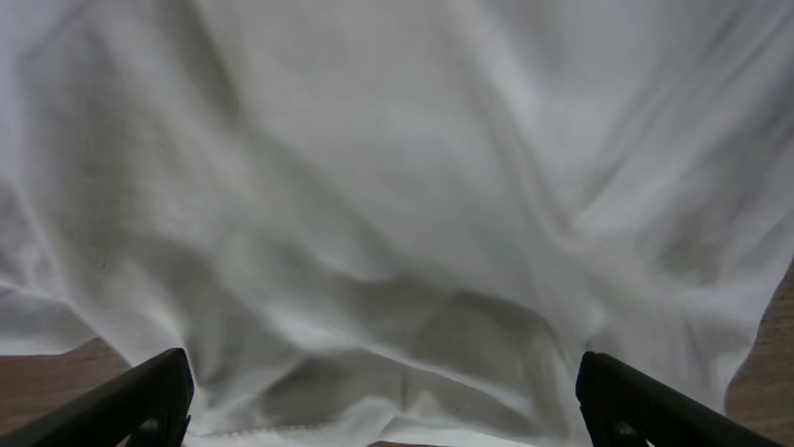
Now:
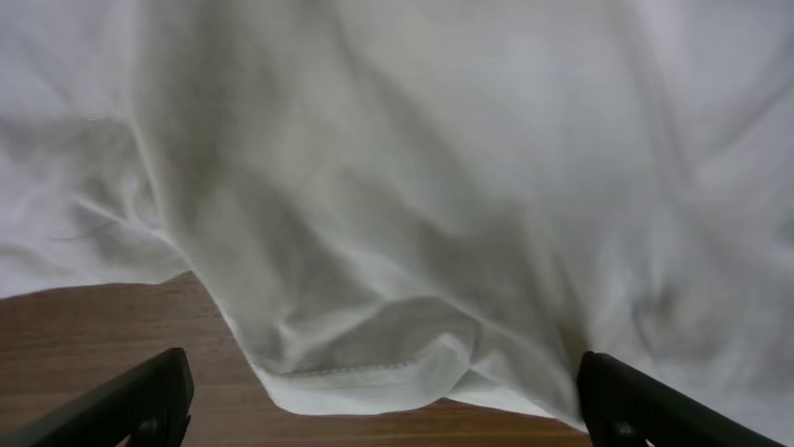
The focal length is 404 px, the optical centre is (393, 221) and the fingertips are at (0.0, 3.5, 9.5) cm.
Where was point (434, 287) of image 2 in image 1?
[356, 336]
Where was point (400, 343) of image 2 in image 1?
[322, 400]
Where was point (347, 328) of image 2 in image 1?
[269, 385]
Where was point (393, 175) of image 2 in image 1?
[303, 233]
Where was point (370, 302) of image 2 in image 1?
[291, 357]
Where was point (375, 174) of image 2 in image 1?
[284, 232]
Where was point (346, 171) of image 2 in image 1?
[258, 234]
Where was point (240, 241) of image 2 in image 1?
[152, 305]
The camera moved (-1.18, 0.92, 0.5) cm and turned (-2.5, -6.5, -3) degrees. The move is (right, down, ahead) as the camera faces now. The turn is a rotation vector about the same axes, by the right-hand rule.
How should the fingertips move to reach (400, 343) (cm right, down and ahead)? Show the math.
Match in image 1: (322, 400)
Lens distortion: small
Corrected for the turn = (322, 400) rotated by (2.5, 6.5, 3) degrees = (361, 374)
Shift in x = 361 − 400 = -39 px
Pixels from centre = 361 − 393 = -32 px
Depth = (focal length × move right − pixels from centre × move ahead) ÷ shift = (404 × (-1.18) − (-32) × 0.5) ÷ (-39) = (-476.72 − (-16)) ÷ (-39) = -460.72 ÷ (-39) = 11.8 cm
Right of the camera = (x − centre x) × depth ÷ focal length = (400 − 393) × 11.8 ÷ 404 = 0.2 cm
Down from the camera = (y − centre y) × depth ÷ focal length = (343 − 221) × 11.8 ÷ 404 = 3.6 cm
From the fingertips = (right, down, depth) − fingertips = (0.2, 3.6, 11.8) − (0.0, 3.5, 9.5) = (0.2, 0.1, 2.3) cm
Would closing now pinch that exact spot? no
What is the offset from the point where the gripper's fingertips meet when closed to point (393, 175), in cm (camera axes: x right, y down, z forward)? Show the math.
Match in image 1: (303, 233)
Lens distortion: small
Corrected for the turn = (303, 233) rotated by (2.5, 6.5, 3) degrees = (350, 212)
Shift in x = 350 − 393 = -43 px
Pixels from centre = 350 − 393 = -43 px
Depth = (focal length × move right − pixels from centre × move ahead) ÷ shift = (404 × (-1.18) − (-43) × 0.5) ÷ (-43) = (-476.72 − (-21.5)) ÷ (-43) = -455.22 ÷ (-43) = 10.6 cm
Right of the camera = (x − centre x) × depth ÷ focal length = (393 − 393) × 10.6 ÷ 404 = 0.0 cm
Down from the camera = (y − centre y) × depth ÷ focal length = (175 − 221) × 10.6 ÷ 404 = -1.2 cm
From the fingertips = (right, down, depth) − fingertips = (0.0, -1.2, 10.6) − (0.0, 3.5, 9.5) = (0.0, -4.7, 1.1) cm
Would closing now pinch that exact spot? no
